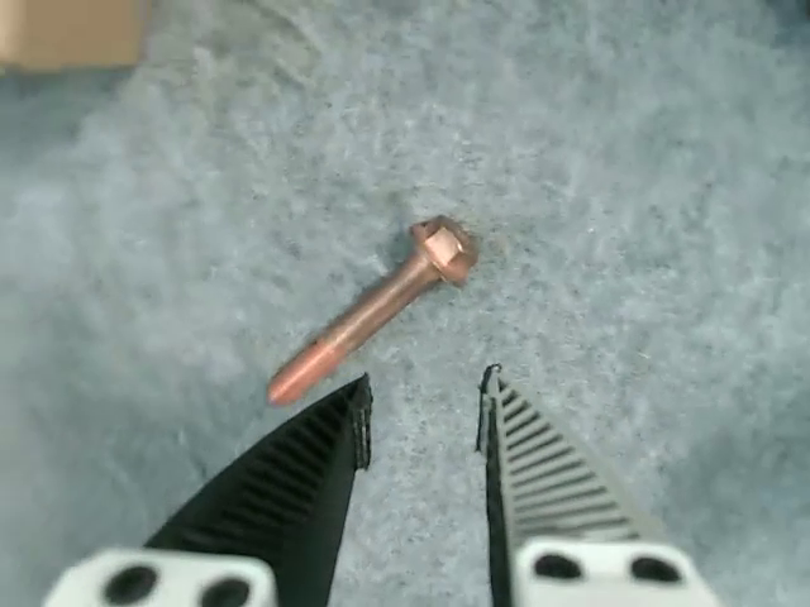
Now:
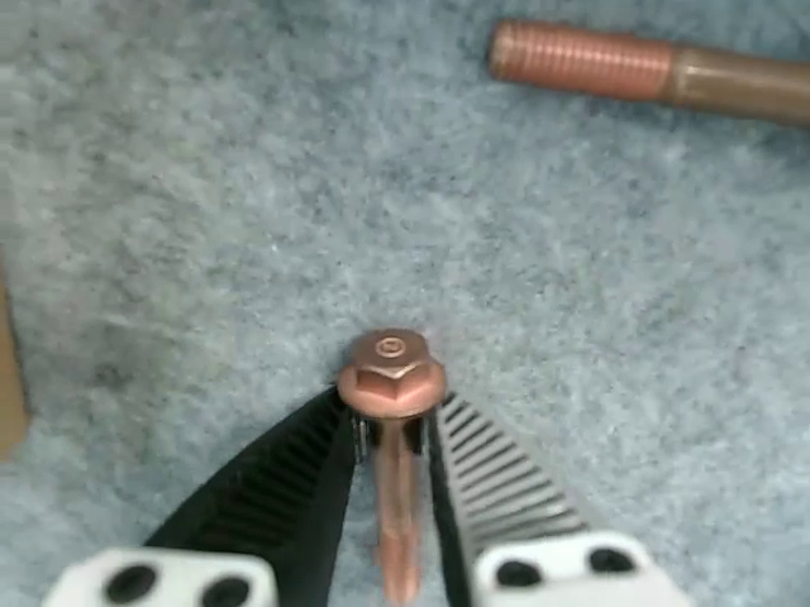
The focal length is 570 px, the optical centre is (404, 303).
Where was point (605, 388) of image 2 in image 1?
[595, 187]
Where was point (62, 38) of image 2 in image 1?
out of view
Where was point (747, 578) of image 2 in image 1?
[662, 425]
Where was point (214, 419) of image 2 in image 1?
[280, 109]
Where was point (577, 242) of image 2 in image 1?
[609, 38]
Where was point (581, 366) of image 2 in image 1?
[582, 158]
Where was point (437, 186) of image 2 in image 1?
out of view
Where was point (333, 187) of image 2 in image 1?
out of view
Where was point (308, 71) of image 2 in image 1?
out of view
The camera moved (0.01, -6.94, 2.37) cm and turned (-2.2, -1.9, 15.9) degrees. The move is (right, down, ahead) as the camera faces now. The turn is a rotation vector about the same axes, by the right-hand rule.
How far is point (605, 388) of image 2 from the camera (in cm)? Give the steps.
In image 1: (595, 187)
Lens distortion: small
Without the rotation = (595, 187) rotated by (2.2, 1.9, -15.9) degrees = (575, 111)
Shift in y = 111 - 388 = -277 px
Pixels from centre = 111 - 303 = -192 px
Depth = (focal length * move down - pixels from centre * move ahead) / shift = (570 * (-6.94) - (-192) * 2.37) / (-277) = (-3955.8 - (-455.04)) / (-277) = -3500.76 / (-277) = 12.6 cm
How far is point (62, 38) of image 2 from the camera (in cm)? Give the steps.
In image 1: out of view, so can't triangulate
Estimated depth ≈ 8.8 cm
